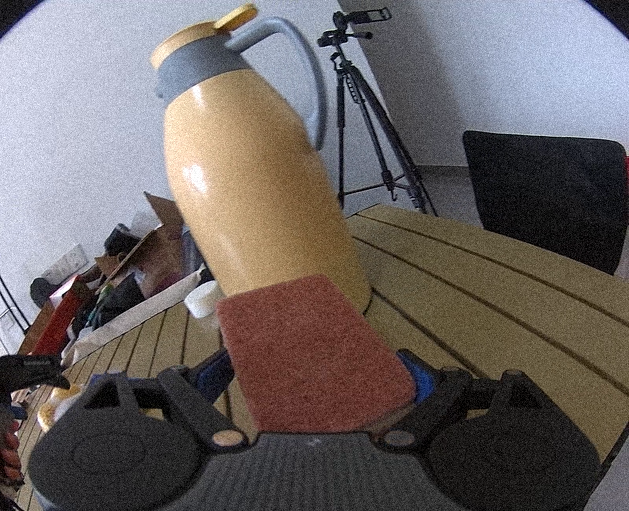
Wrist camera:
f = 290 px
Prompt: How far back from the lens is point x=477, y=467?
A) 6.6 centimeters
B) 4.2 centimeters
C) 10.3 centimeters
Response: B) 4.2 centimeters

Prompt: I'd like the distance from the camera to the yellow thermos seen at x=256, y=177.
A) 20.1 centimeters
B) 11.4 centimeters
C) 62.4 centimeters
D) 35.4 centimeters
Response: A) 20.1 centimeters

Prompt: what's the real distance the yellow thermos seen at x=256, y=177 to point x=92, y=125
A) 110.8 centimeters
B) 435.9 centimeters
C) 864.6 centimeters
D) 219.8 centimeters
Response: A) 110.8 centimeters

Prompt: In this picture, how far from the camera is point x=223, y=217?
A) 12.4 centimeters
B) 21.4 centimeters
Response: B) 21.4 centimeters

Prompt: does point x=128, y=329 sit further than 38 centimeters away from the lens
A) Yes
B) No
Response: A) Yes

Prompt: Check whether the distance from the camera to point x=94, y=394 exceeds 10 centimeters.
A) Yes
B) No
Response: B) No

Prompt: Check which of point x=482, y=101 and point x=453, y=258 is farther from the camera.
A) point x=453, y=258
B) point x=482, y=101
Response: B) point x=482, y=101

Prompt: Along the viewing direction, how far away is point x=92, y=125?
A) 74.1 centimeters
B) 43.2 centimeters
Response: A) 74.1 centimeters

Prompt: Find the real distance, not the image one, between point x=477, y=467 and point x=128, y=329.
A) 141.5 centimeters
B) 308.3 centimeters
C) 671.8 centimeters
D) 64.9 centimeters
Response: D) 64.9 centimeters

